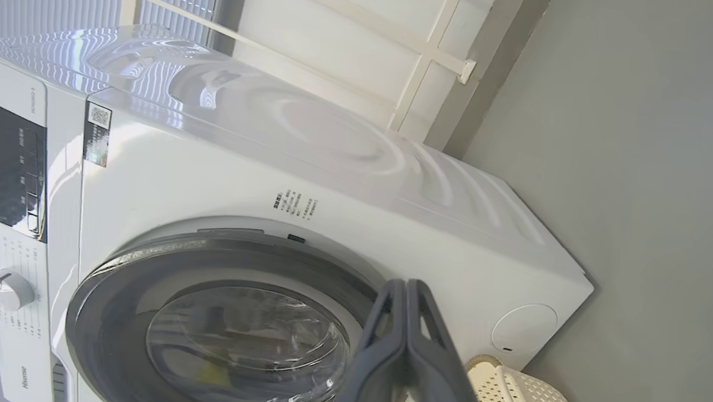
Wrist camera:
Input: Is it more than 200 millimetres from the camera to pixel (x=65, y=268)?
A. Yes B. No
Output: A.
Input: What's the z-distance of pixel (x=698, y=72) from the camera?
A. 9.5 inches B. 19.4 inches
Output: B.
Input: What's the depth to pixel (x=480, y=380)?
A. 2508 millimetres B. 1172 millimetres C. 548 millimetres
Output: C.
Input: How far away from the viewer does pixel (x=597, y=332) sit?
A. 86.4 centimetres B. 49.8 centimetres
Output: B.
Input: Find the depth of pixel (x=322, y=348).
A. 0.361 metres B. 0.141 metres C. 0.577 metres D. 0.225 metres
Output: C.
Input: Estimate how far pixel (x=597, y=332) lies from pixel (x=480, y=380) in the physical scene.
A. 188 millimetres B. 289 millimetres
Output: A.
